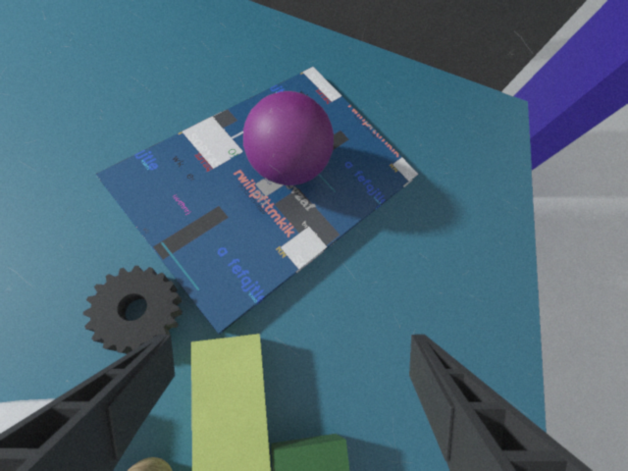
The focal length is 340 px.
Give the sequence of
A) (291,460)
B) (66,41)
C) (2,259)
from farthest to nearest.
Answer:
(66,41) > (2,259) > (291,460)

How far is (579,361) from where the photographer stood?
3.934ft

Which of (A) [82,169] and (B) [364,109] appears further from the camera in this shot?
(B) [364,109]

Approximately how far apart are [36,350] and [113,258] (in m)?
0.07

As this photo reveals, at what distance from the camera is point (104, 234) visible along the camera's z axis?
24.3 centimetres

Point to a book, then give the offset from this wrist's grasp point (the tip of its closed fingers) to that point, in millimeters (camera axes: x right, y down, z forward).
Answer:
(244, 214), offset (-45, -56, 146)

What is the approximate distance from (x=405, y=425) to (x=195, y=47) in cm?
37.0

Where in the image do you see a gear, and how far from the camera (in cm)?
(119, 301), 21.2 cm

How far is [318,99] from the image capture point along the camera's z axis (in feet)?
1.04

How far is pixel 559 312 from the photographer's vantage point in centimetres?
125.9

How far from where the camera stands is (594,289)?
1331mm

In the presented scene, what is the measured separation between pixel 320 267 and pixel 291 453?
4.92 inches

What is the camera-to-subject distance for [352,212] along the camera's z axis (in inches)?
10.99

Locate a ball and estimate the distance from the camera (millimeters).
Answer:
[287, 138], 220 millimeters

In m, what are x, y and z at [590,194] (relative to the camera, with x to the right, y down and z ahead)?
(1.243, -0.183, 1.528)

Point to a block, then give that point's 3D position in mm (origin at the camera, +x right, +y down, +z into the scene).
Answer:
(229,405), at (-50, 101, 201)

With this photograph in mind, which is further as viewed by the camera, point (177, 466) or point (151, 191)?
point (151, 191)

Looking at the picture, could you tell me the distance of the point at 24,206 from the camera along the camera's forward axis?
23.9 centimetres

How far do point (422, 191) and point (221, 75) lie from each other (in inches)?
8.59

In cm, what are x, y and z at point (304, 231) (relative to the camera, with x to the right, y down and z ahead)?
(-0.7, -0.3, 26.4)

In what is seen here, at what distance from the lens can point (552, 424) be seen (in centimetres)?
109.3
